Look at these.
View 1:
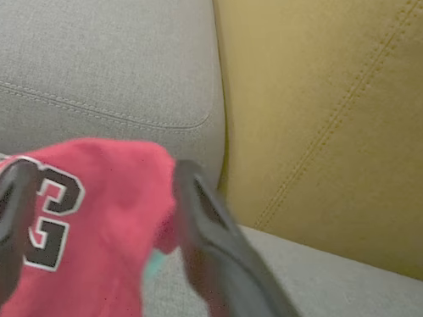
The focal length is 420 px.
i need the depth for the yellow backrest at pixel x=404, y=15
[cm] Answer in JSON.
{"estimate_cm": 32.5}

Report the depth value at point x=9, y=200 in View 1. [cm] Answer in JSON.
{"estimate_cm": 8.7}

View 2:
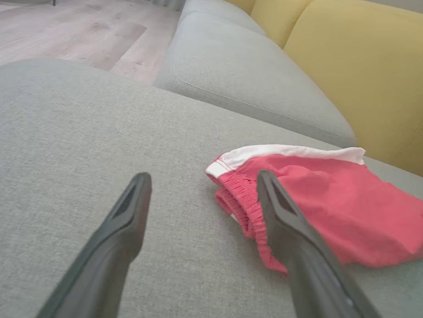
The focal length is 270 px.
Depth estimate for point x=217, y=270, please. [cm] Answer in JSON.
{"estimate_cm": 20.9}

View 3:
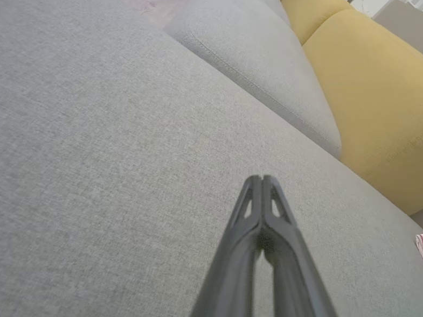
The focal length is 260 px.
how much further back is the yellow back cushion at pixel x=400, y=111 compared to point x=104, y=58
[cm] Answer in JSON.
{"estimate_cm": 39.4}

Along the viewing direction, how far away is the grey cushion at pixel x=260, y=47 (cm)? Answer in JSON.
{"estimate_cm": 68.7}

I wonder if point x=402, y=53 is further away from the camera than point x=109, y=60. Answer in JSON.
{"estimate": true}

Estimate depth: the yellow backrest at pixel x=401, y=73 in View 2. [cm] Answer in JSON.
{"estimate_cm": 72.2}

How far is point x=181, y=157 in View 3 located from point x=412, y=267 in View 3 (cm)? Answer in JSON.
{"estimate_cm": 40.2}

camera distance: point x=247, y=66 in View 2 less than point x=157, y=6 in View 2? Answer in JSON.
{"estimate": true}

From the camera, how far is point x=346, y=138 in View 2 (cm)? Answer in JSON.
{"estimate_cm": 72.4}

